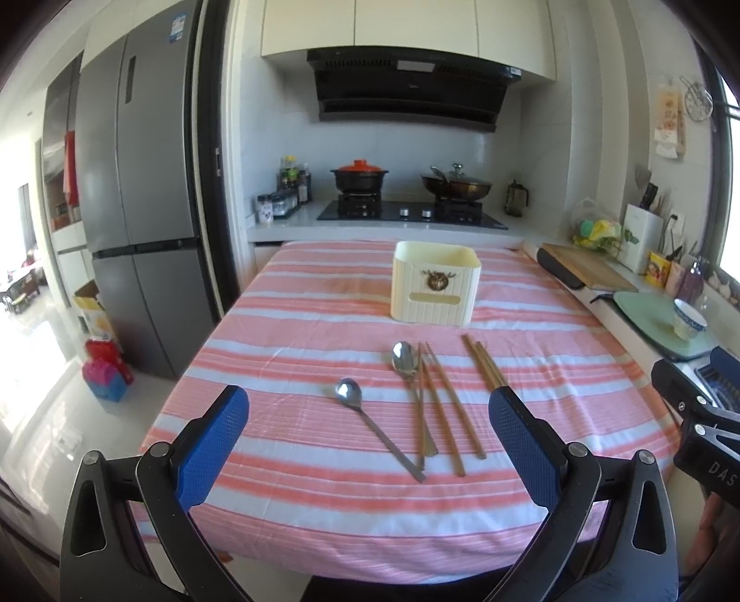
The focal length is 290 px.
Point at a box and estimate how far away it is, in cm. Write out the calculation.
Location: (435, 277)
Edge pixels: (392, 279), (477, 287)
Size in the image = sqrt((477 - 392)**2 + (287 - 279)**2) = 85 px
Real size ~ 15.6 cm
Depth = focal length * real size / size in the image = 290 * 15.6 / 85 = 53.2 cm
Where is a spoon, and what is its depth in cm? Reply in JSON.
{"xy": [348, 391], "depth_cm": 36.8}
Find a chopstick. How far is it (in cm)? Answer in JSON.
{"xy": [448, 385], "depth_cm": 39.7}
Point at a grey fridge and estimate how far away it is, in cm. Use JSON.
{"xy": [147, 251], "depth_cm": 93.3}
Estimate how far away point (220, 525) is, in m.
0.20
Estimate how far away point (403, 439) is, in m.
0.32
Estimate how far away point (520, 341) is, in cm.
49.3
